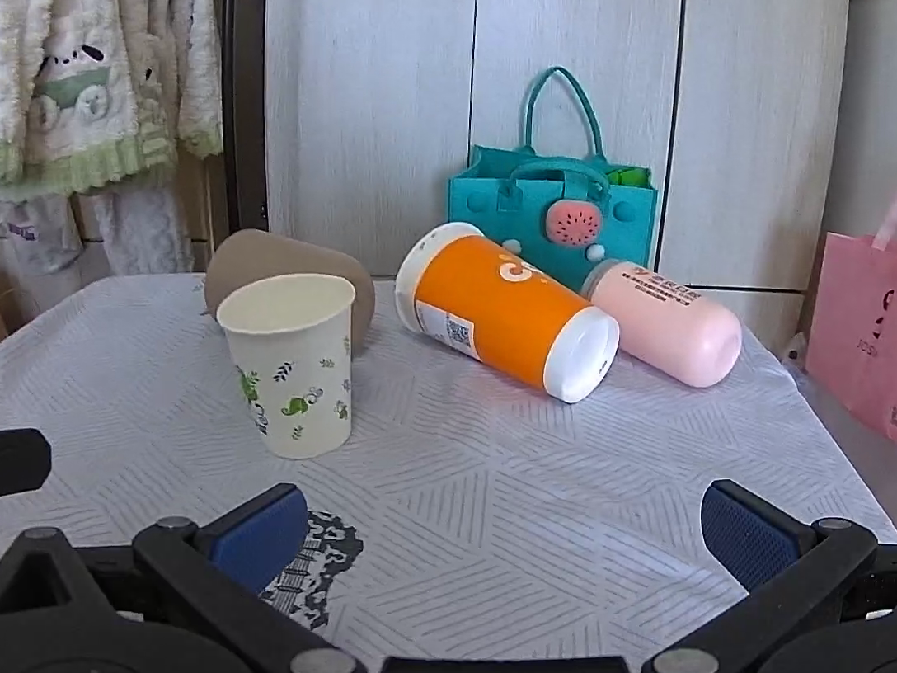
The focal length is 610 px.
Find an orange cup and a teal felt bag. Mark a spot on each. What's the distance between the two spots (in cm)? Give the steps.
Orange cup: at (460, 289), depth ≈ 38.4 cm
Teal felt bag: at (565, 214), depth ≈ 80.5 cm
Difference across the image ≈ 18.0 cm
Depth difference = 80.5 - 38.4 = 42.1 cm
Total distance = sqrt(difference across the image^2 + depth difference^2) = sqrt(18.0^2 + 42.1^2) = 45.8 cm
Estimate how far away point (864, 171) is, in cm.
96.1
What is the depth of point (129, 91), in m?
0.647
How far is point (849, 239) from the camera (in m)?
0.872
